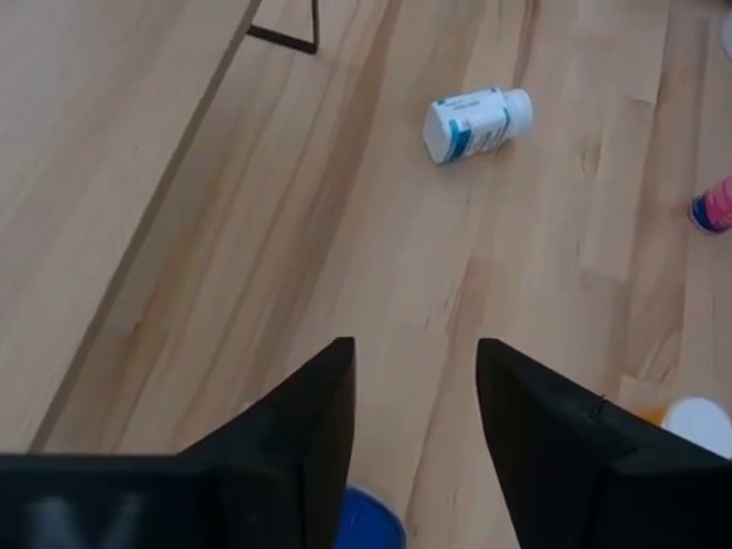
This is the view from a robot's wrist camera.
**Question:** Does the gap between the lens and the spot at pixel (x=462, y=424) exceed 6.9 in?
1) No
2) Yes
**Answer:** 2)

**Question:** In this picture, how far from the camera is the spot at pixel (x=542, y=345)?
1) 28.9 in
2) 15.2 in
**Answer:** 2)

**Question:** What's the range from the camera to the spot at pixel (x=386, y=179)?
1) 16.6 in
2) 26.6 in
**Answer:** 1)

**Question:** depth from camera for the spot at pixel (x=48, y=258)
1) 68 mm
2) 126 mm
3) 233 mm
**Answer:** 3)

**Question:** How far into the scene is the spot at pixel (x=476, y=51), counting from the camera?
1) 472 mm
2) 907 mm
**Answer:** 1)

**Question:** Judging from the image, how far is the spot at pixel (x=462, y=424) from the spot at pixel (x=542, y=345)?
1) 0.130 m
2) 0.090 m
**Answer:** 2)

